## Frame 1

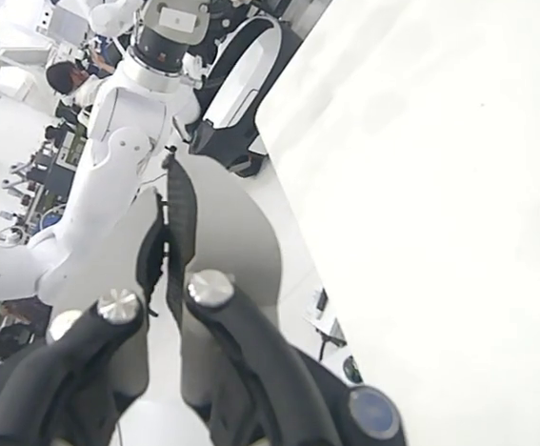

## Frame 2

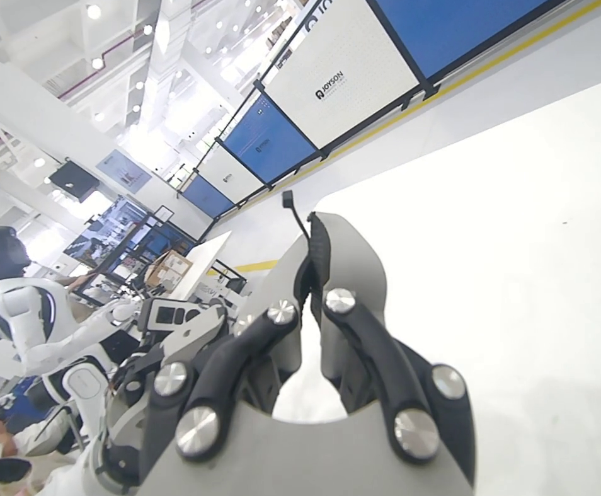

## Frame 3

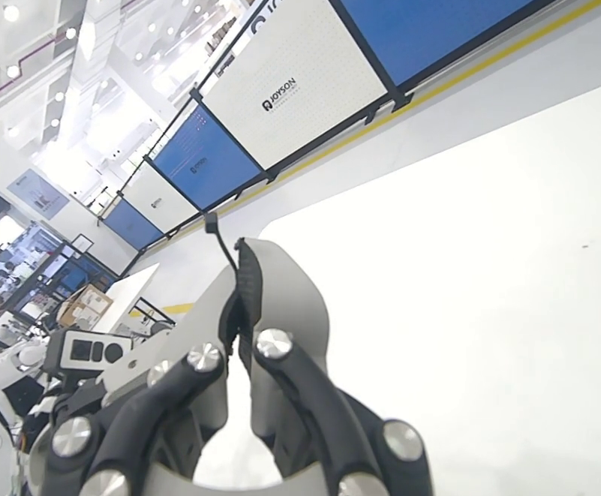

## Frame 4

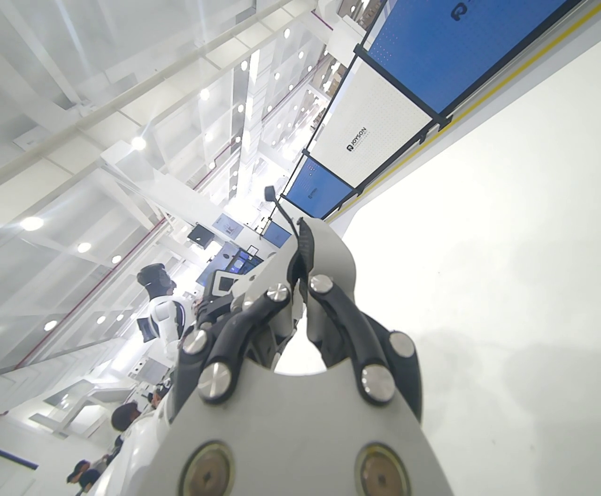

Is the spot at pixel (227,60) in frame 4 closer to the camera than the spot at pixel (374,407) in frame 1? no
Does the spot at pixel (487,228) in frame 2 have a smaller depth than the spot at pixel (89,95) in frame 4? yes
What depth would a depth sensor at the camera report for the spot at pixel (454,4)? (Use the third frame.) 1.959 m
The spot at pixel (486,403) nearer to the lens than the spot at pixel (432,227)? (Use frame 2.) yes
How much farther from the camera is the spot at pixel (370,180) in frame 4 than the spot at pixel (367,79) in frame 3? 0.449 m
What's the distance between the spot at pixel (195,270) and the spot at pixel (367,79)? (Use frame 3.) 1.827 m
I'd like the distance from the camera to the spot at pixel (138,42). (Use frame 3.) 6.698 m
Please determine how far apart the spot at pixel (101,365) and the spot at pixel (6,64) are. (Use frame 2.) 4.994 m
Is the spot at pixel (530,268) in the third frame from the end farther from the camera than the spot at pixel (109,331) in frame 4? no
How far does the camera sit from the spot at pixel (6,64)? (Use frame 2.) 3.997 m
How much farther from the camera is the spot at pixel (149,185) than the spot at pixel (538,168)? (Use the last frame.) 4.667 m
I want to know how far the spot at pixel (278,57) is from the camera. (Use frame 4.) 7.225 m
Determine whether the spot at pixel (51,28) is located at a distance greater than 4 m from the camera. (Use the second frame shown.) yes
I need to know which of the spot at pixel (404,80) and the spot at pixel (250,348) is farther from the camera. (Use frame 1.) the spot at pixel (404,80)
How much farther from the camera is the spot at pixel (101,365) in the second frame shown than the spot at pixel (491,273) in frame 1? 1.201 m
